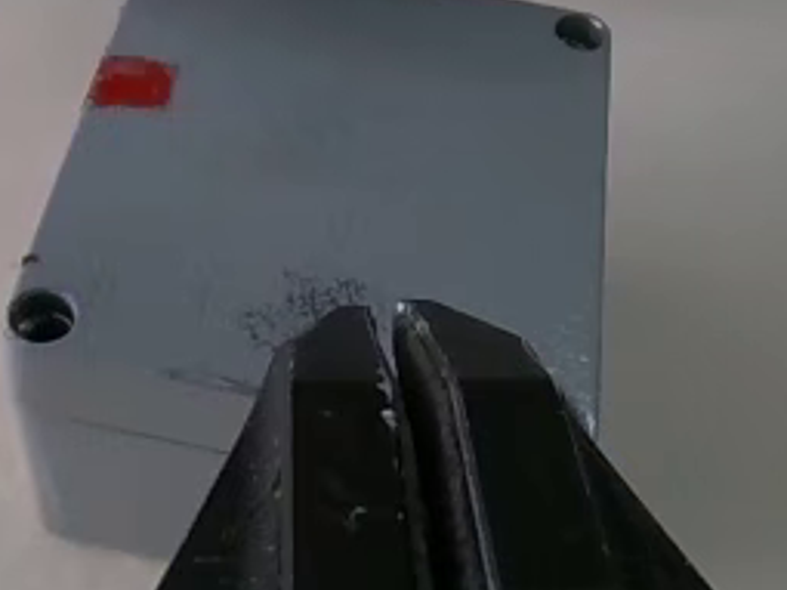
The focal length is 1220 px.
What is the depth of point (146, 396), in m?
0.147
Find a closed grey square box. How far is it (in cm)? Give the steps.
Pixel: (325, 208)
Edges: (31, 247), (602, 266)
Span in the image = √((602 − 31)² + (266 − 247)²) = 571 px
True span ≈ 7.2 cm
Distance from the camera = focal length × true span / span in the image = 1220 × 7.2 / 571 = 15.4 cm
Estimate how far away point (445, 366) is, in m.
0.079
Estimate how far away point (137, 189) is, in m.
0.156
